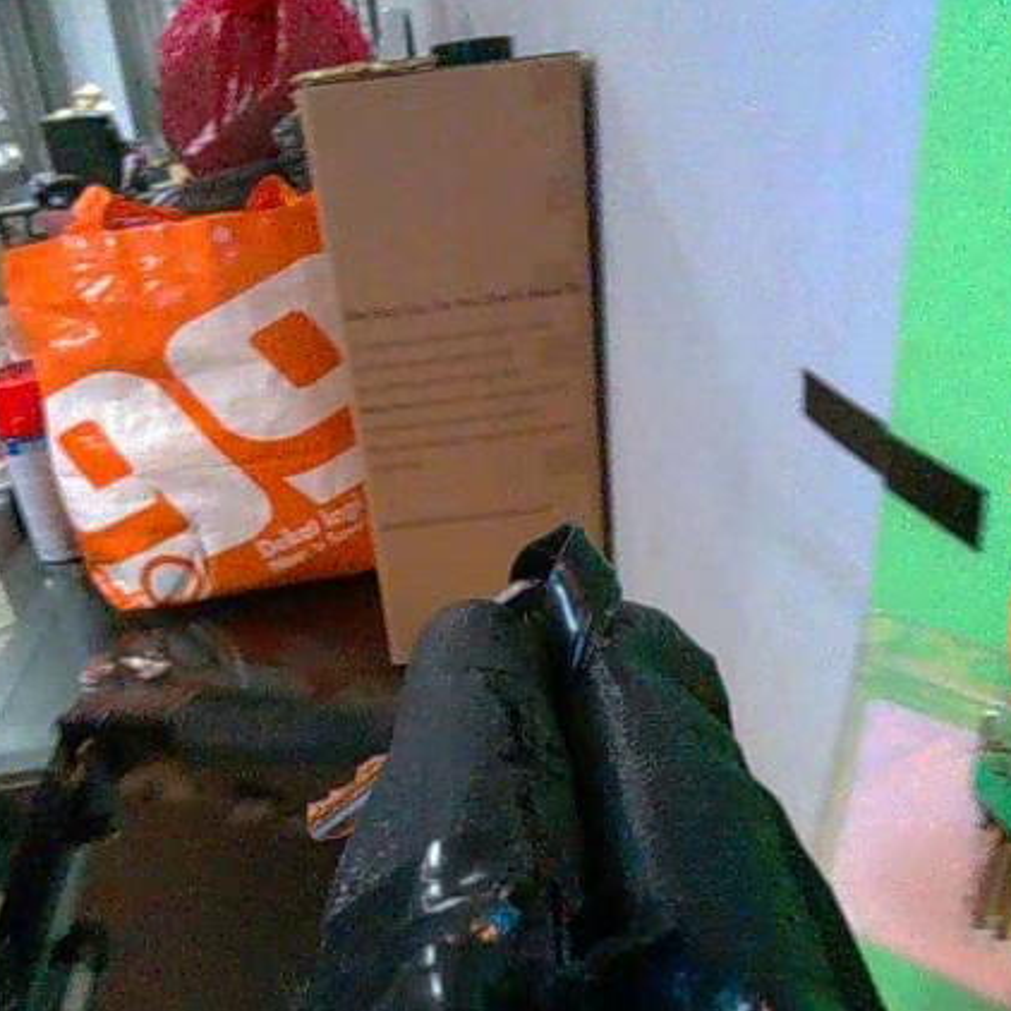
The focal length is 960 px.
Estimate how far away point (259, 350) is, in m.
0.733
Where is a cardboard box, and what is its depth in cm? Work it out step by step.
Position in the image: (451, 168)
Edges: (352, 373), (593, 333)
Apparent span = sqrt((593 - 352)^2 + (373 - 333)^2) = 244 px
Actual span: about 15.5 cm
Depth = focal length * actual span / apparent span = 960 * 15.5 / 244 = 61.0 cm
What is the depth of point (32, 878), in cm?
14.9
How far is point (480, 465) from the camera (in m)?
0.637
